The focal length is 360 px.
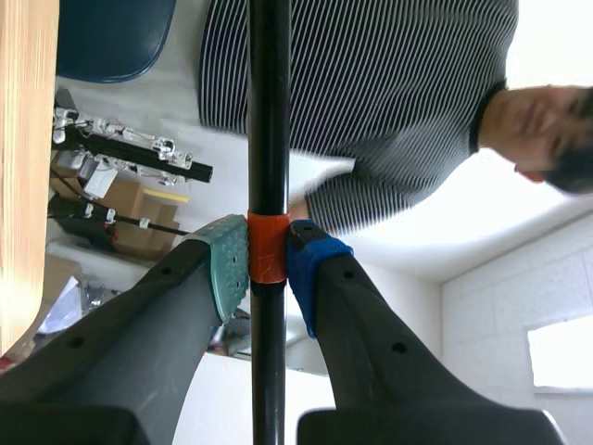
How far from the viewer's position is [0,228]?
0.35 m

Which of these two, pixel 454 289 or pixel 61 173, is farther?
pixel 454 289

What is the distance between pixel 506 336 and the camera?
6.415 ft

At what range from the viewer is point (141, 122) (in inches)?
65.50

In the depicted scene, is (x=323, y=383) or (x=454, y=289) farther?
(x=454, y=289)

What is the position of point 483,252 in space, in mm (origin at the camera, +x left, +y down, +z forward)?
(-1091, 194, 2175)

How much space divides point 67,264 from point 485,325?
7.570 feet

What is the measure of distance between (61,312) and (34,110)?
1.72m

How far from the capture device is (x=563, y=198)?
1.62 m

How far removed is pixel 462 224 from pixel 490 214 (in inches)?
6.44

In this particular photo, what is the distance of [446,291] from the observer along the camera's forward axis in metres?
2.64

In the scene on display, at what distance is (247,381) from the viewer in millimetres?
2233

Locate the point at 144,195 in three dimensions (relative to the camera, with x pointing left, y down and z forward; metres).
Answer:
(0.978, -0.157, 2.230)

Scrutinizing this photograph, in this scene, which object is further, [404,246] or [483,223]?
[404,246]

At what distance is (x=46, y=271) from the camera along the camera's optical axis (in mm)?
1701

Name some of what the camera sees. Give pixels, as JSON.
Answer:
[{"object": "orange band", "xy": [269, 242]}]

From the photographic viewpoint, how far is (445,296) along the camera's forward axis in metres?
2.64

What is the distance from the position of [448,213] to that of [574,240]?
571 millimetres
